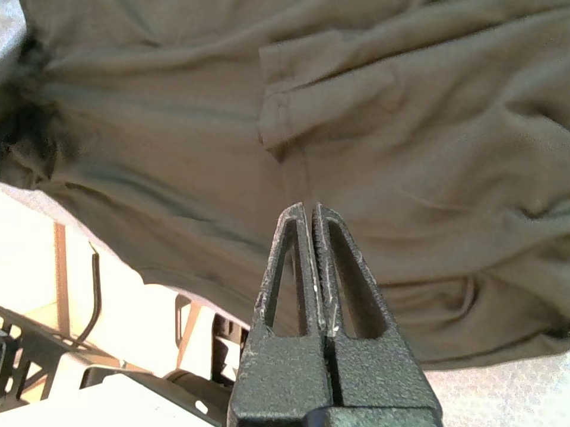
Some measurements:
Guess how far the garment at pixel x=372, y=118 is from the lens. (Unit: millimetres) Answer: 213
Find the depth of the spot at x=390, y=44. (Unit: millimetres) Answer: 196
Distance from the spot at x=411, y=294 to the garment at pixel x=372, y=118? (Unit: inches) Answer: 4
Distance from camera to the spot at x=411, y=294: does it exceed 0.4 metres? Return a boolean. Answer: false
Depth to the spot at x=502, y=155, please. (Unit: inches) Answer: 7
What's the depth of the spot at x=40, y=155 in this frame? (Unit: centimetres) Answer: 35
